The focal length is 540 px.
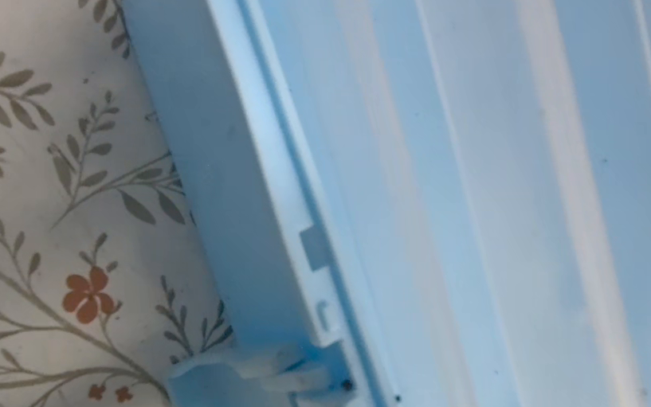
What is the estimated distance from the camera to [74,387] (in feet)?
0.42

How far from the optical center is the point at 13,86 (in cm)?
13.6

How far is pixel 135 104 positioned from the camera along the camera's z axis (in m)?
0.15

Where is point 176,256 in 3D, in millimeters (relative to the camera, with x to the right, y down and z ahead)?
(-42, 15, 150)

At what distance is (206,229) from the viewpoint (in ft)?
0.49

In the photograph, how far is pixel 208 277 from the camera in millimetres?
154

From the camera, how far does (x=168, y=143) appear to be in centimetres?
15.4

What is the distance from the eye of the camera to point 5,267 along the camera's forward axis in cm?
12.6

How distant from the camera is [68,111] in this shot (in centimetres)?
14.2

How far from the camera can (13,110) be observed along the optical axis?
5.31 inches

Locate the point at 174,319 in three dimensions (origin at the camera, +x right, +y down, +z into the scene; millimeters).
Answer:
(-42, 31, 146)
